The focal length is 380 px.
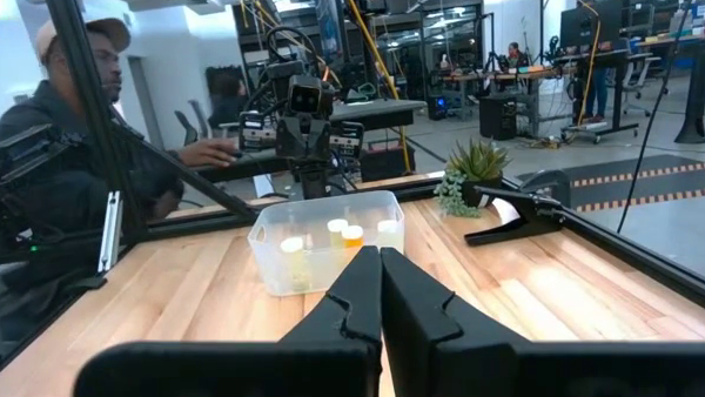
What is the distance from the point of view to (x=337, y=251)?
1.516 ft

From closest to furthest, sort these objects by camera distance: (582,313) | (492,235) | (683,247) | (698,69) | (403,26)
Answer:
(582,313) → (492,235) → (683,247) → (698,69) → (403,26)

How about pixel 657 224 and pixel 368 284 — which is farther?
pixel 657 224

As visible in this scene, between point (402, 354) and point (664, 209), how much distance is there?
126.89 inches

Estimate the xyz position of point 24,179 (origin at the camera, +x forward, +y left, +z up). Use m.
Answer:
(0.680, 0.599, 0.035)

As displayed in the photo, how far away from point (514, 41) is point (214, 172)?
4.920 metres

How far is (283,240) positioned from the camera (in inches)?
23.76

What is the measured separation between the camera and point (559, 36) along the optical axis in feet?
13.003

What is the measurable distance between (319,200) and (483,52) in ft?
16.763

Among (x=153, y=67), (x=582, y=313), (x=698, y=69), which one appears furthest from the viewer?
(x=153, y=67)

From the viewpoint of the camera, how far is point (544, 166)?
3.717m

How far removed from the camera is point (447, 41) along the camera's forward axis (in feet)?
16.382

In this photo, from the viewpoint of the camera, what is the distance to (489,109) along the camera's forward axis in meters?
4.660

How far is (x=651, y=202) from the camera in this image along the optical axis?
2680 mm

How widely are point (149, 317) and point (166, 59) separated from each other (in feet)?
15.917

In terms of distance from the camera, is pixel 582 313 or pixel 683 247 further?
pixel 683 247

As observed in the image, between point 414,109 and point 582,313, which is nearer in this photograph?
point 582,313

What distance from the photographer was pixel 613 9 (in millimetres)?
3793

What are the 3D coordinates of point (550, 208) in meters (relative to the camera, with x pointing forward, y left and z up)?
(0.548, -0.283, -0.014)

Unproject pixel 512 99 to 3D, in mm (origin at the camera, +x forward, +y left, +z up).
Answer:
(4486, -1880, 1166)

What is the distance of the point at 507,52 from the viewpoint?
4.866 meters

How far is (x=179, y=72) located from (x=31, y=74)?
4.722 ft

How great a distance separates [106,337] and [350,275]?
19.07 inches
